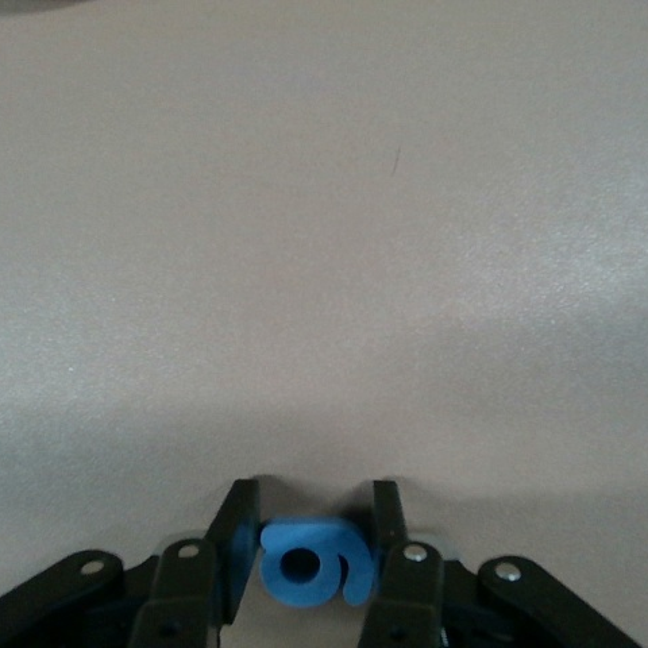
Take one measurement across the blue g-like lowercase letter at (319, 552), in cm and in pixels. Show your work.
True size ≈ 2.4 cm
Opposite edges: (319, 517), (319, 605)
Size in the image = 605 - 517 = 88 px
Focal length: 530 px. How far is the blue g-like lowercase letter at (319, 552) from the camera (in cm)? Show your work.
Depth = focal length × true size / size in the image = 530 × 2.4 / 88 = 14.5 cm
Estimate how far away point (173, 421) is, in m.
0.158
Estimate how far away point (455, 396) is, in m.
0.155
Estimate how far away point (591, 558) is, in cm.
15.0
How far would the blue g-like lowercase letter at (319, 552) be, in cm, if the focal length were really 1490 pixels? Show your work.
Depth = focal length × true size / size in the image = 1490 × 2.4 / 88 = 40.6 cm
